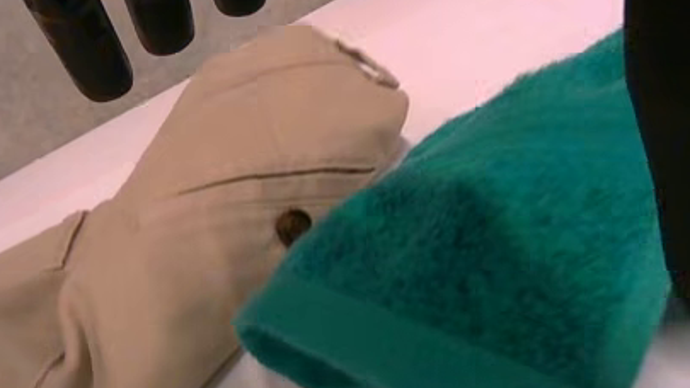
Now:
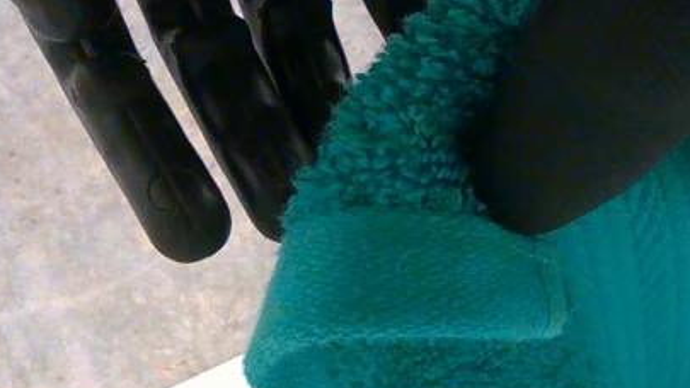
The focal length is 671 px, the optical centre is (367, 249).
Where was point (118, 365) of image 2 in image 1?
[23, 114]
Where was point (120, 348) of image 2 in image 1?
[21, 96]
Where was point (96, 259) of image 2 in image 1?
out of view
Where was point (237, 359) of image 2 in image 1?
[145, 103]
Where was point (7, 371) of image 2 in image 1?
out of view
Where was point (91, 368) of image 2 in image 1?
out of view
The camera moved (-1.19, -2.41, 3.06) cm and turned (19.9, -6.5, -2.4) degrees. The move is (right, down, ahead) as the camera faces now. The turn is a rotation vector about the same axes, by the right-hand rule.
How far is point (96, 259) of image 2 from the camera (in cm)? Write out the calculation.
Same point in image 1: out of view, so can't triangulate
Depth by eye ≈ 63.5 cm
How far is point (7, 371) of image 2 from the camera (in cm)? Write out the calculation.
Same point in image 1: out of view, so can't triangulate
Depth by eye ≈ 63.3 cm
